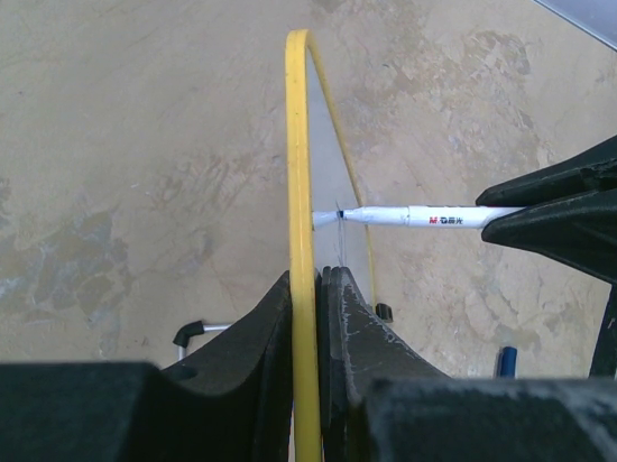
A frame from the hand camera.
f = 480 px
1. Find the distance between the white marker and the camera. Measure in m. Digits only.
0.224
2. Where is the white marker left-right relative to the gripper fingers, and how far (m)?
right 0.031
